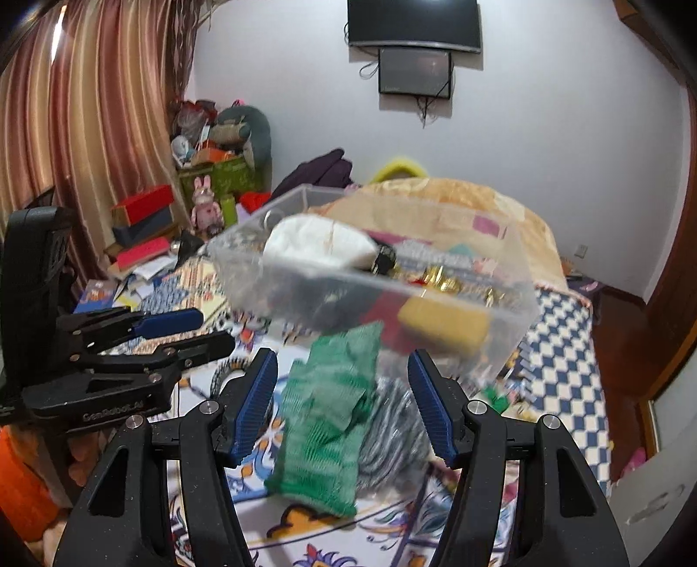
(1) Is the green knit cloth at (323, 419) farther from the camera than pixel (491, 341), or is it the other way around?
Solution: pixel (491, 341)
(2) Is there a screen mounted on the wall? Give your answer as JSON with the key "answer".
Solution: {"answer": "yes"}
(3) How far off is the green knit cloth at (323, 419) from pixel (445, 92), in mm? Just the number.
Solution: 1525
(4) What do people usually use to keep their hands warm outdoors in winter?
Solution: Gloves or mittens
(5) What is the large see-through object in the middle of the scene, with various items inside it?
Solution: It is a clear plastic storage bin.
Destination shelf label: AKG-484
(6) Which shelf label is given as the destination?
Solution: AKG-484
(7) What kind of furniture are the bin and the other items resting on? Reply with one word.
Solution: Table
